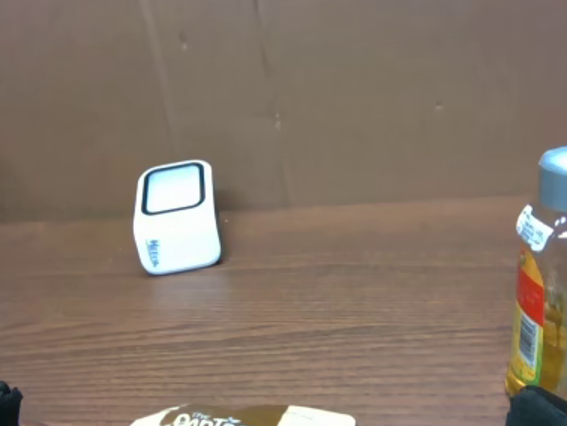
**What is the remaining forward travel for the fingers to reach the bottle located at x=566, y=222?
1: 15.0 centimetres
2: 60.5 centimetres
3: 7.5 centimetres
4: 30.1 centimetres**
1

**What is the remaining forward travel for the fingers to reach the white printed label located at x=536, y=231?
1: 3.4 centimetres
2: 15.6 centimetres
3: 7.2 centimetres
4: 33.7 centimetres**
2

**is the gripper right of the bottle located at x=566, y=222
1: No
2: Yes**
1

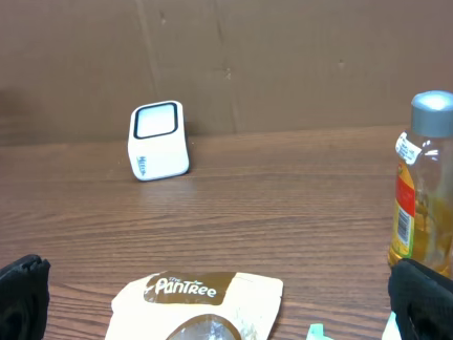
**What is the remaining forward travel for the fingers to reach the snack bag located at x=173, y=306?
1: 43.9 centimetres
2: 23.1 centimetres
3: 12.2 centimetres**
3

**What is the remaining forward travel for the fingers to reach the bottle located at x=430, y=144?
1: 54.1 centimetres
2: 7.9 centimetres
3: 15.0 centimetres
4: 28.5 centimetres**
3

**is the gripper right of the snack bag located at x=173, y=306
1: No
2: Yes**
2

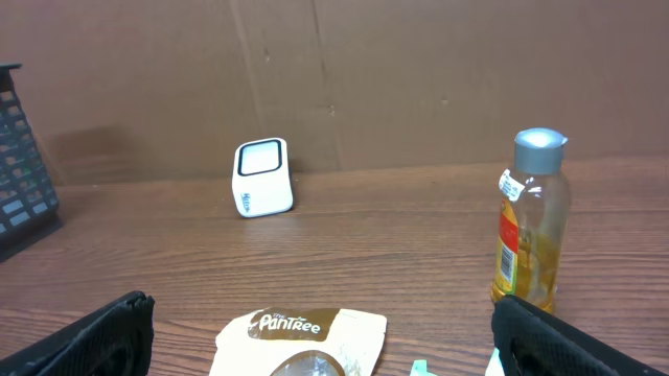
**What is the remaining forward travel for the fingers to reach the bottle located at x=533, y=182?
1: 15.0 centimetres
2: 7.0 centimetres**
1

**What is the remaining forward travel for the fingers to reach the snack bag located at x=277, y=343?
1: 8.3 centimetres
2: 12.2 centimetres**
2

**is the gripper right of the white printed label located at x=512, y=188
1: No
2: Yes**
1

